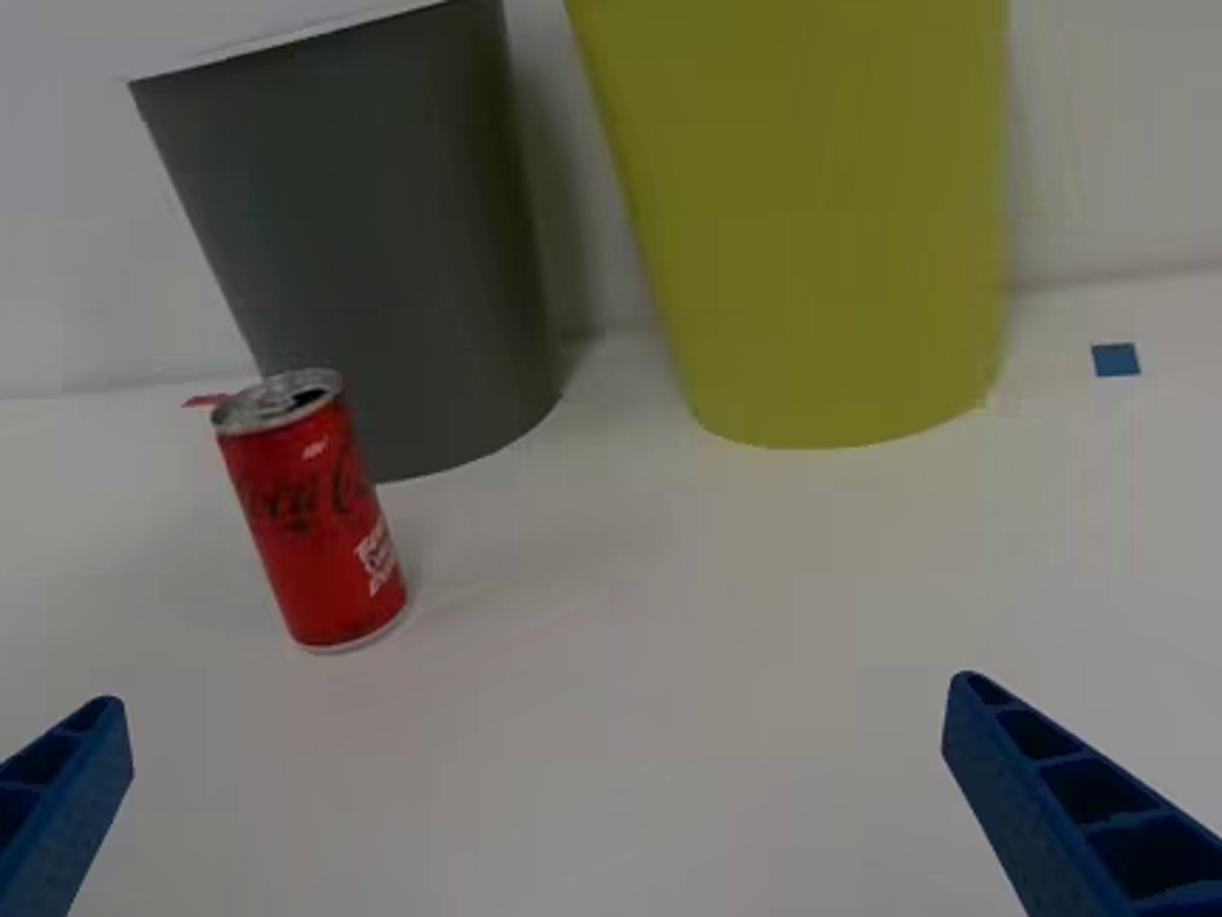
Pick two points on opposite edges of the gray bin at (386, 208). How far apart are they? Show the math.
Actual span ~ 16.3 cm
Edge pixels: (221, 287), (530, 214)
Span in pixels = sqrt((530 - 221)**2 + (287 - 214)**2) = 318 px
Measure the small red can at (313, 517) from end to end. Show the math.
Actual span ~ 11.3 cm
Edge pixels: (269, 377), (354, 644)
Span in pixels = sqrt((354 - 269)**2 + (644 - 377)**2) = 280 px
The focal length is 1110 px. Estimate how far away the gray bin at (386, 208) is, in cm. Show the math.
Depth = focal length * actual span / span in pixels = 1110 * 16.3 / 318 = 56.9 cm
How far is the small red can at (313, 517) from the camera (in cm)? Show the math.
Depth = focal length * actual span / span in pixels = 1110 * 11.3 / 280 = 44.8 cm
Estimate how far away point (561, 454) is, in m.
0.576
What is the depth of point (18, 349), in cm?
88.3
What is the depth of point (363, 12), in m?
0.674
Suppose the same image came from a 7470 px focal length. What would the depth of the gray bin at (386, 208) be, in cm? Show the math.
Depth = focal length * actual span / span in pixels = 7470 * 16.3 / 318 = 382.9 cm
